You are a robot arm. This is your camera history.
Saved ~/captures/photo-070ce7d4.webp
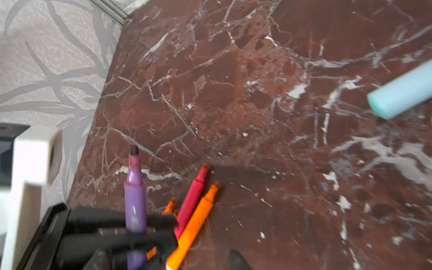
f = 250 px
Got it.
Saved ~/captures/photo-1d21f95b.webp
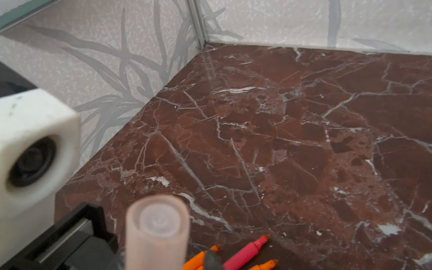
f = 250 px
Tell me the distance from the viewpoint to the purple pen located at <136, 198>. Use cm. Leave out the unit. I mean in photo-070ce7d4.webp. 17.1
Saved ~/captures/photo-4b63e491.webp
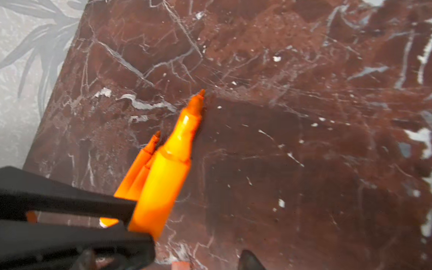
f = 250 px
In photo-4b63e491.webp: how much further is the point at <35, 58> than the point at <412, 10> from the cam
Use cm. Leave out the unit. 31.3
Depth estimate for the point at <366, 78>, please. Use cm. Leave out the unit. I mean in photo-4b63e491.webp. 19.8
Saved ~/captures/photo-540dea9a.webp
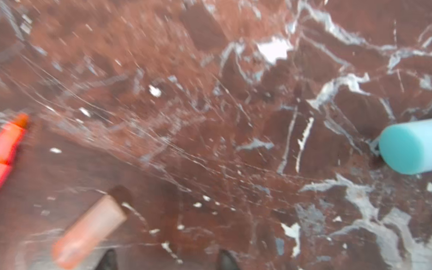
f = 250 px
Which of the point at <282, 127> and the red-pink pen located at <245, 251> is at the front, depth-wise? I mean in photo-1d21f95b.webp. red-pink pen located at <245, 251>
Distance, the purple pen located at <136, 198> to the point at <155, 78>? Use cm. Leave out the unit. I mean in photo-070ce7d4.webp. 39.3
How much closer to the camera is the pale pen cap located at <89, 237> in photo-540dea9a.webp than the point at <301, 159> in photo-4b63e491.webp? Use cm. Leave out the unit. 7.9
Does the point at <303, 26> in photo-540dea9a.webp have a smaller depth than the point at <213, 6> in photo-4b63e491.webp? yep
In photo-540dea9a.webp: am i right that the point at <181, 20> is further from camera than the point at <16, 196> yep
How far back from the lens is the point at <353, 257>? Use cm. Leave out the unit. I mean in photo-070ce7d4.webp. 24.6
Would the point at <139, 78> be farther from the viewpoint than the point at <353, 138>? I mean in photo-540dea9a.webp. nope
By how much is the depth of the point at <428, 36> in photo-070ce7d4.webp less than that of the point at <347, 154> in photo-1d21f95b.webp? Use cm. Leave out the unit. 19.0
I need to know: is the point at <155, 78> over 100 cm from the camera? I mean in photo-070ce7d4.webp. nope
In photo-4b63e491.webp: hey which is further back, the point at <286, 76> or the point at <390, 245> point at <286, 76>
